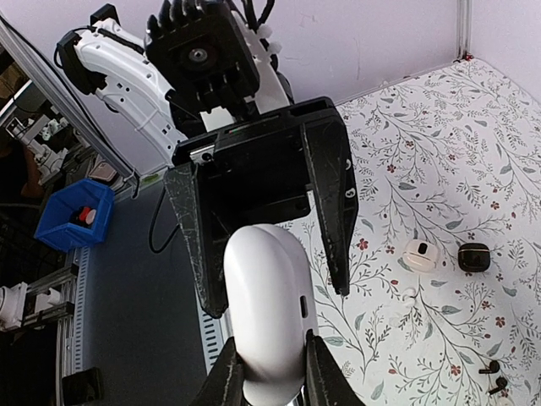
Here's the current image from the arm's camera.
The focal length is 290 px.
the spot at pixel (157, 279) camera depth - 0.540 m
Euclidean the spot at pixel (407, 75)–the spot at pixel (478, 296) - 0.628 m
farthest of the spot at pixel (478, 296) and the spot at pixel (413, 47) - The spot at pixel (413, 47)
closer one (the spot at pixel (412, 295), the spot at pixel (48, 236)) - The spot at pixel (412, 295)
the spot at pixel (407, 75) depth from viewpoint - 0.706 m
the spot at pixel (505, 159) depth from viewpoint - 0.426 m
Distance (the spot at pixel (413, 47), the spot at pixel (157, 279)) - 0.850 m
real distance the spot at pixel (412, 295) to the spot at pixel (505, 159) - 0.333 m
